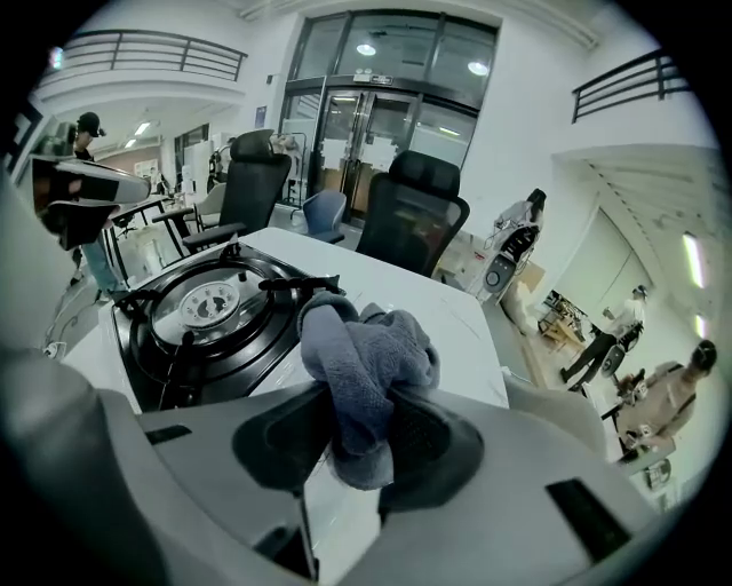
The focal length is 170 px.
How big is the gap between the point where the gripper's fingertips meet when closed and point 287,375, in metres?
0.050

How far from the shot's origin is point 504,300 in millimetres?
2173

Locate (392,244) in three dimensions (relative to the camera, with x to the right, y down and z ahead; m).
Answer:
(0.165, -0.279, 0.886)

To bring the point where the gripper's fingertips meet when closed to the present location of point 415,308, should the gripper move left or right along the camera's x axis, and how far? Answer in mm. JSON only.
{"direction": "right", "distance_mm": 119}

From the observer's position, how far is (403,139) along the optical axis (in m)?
2.116

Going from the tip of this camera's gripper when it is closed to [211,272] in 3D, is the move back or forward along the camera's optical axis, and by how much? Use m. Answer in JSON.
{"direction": "forward", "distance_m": 0.065}

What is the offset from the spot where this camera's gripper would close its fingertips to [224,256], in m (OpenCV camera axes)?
(-0.173, -0.106, 0.083)

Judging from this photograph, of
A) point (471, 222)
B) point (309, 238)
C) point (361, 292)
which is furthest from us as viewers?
point (471, 222)

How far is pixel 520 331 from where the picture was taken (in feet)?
6.492

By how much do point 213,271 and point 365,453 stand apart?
0.240 metres

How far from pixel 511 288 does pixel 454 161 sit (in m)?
2.135

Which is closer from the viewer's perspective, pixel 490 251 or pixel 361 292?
pixel 361 292

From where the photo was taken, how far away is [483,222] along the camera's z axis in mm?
2163

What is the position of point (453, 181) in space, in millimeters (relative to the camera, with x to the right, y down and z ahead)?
(430, -541, 664)

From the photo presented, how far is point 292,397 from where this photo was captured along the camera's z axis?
7.0cm

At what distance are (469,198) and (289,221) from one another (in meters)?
3.011

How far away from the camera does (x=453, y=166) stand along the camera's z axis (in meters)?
0.641

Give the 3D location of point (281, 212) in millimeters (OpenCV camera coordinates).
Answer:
(-1675, -1780, 3231)

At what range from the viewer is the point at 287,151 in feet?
7.706

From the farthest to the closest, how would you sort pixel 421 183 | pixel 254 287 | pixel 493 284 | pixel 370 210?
pixel 493 284, pixel 370 210, pixel 421 183, pixel 254 287

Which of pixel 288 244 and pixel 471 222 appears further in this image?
pixel 471 222

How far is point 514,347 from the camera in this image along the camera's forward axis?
1655 millimetres

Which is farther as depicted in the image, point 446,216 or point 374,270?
point 446,216

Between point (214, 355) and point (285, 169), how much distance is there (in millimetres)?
851

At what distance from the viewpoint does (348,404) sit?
0.240 ft

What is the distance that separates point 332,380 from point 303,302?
0.362 ft

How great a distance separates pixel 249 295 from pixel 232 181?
1.080m
